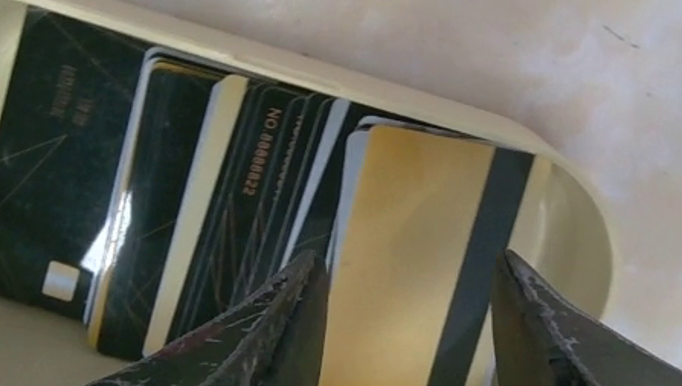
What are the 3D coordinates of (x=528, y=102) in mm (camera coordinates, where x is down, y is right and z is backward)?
(-27, 57, -193)

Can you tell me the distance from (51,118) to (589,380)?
162mm

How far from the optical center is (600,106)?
0.192 metres

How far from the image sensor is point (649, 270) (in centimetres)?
20.6

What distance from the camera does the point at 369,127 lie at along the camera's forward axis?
0.565 feet

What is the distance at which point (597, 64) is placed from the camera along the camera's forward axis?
0.189 metres

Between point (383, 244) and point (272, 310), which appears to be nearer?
point (272, 310)

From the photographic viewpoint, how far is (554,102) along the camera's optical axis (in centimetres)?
19.3

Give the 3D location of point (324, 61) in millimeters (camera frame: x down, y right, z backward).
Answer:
(-38, -4, -194)

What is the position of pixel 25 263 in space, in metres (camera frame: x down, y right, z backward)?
(0.020, -0.089, -0.202)

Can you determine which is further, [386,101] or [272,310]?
[386,101]

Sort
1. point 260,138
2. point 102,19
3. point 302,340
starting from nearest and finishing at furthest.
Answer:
point 302,340 < point 102,19 < point 260,138

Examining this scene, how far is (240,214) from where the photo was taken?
184 millimetres

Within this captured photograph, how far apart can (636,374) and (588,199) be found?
0.104m

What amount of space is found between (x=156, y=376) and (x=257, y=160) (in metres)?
0.101

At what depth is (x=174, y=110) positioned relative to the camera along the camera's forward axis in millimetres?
179

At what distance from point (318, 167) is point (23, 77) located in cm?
8.3

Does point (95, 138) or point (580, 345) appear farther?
point (95, 138)

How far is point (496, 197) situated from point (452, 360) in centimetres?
5.3

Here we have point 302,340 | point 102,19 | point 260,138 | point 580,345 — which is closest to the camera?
point 580,345

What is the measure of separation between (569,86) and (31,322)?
172 mm

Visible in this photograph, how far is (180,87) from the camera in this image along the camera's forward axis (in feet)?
0.582

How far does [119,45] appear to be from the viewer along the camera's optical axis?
0.180 metres
